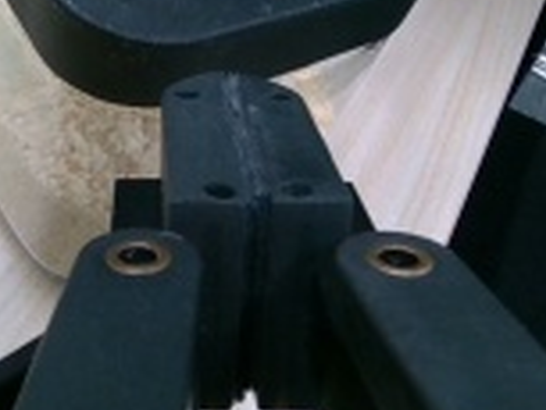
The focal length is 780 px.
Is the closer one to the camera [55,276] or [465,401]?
[465,401]

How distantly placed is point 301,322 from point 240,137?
0.02 m

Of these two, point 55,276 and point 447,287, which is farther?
point 55,276

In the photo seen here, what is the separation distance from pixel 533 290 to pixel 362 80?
0.374 feet

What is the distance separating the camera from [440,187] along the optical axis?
0.22m

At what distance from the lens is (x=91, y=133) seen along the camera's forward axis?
12.9cm

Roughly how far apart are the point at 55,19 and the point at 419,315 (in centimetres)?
7.4

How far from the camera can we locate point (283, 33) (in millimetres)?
105

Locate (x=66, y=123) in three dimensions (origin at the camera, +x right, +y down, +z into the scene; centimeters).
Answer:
(-3.6, -1.4, 12.9)

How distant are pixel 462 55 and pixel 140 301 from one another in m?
0.22

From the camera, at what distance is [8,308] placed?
16.2cm

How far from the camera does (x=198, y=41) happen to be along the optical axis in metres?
0.10

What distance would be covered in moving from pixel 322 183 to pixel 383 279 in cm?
1.5

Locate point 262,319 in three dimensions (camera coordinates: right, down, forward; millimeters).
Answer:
(-1, 9, 65)

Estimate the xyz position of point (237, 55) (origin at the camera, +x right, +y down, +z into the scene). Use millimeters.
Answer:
(-5, -20, 103)

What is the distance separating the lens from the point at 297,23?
105mm

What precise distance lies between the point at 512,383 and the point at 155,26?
69mm

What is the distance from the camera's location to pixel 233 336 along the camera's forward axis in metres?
0.06

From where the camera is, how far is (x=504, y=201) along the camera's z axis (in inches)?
12.45

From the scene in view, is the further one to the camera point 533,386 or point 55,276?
point 55,276

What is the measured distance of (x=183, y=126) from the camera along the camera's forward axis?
7.7 cm
